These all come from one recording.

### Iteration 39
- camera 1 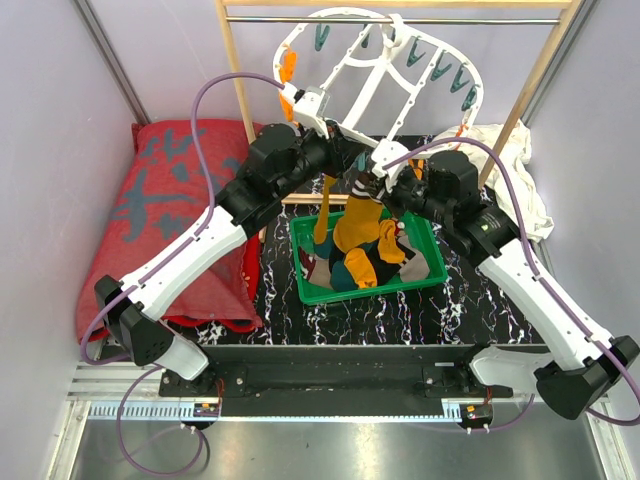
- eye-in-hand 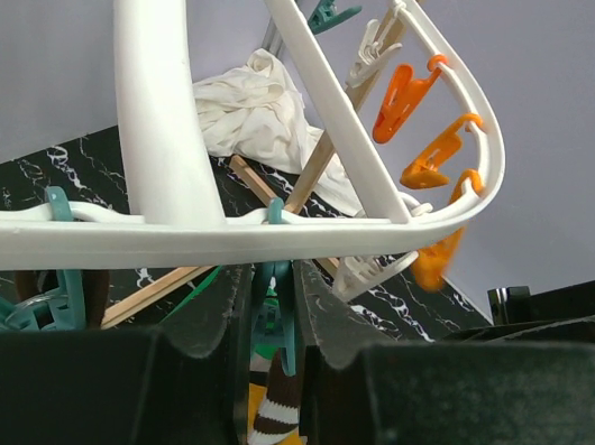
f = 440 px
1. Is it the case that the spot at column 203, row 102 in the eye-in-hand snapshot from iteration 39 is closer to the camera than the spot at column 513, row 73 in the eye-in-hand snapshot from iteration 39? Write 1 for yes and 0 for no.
0
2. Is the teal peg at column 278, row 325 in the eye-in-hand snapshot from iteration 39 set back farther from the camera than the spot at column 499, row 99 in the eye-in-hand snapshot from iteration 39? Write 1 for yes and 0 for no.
0

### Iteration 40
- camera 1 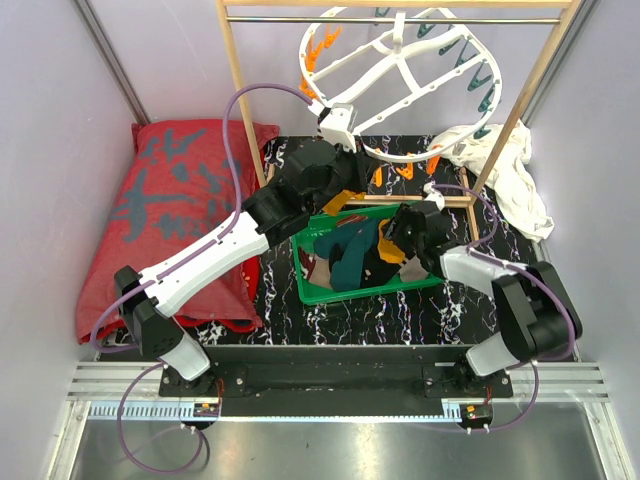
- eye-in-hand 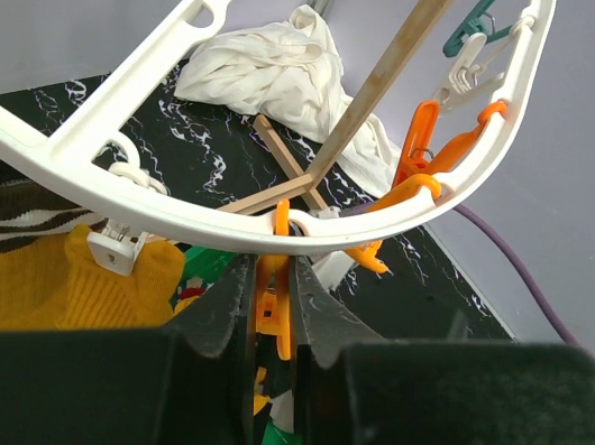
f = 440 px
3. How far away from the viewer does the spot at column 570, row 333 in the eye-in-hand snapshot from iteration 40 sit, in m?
about 0.662 m
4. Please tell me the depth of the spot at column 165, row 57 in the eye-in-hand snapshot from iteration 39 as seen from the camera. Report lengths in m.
about 0.129 m
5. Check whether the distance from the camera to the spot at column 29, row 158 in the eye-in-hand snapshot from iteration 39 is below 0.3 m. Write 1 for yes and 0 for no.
0
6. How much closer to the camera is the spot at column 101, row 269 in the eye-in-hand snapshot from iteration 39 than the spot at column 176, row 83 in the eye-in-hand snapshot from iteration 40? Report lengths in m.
0.554 m
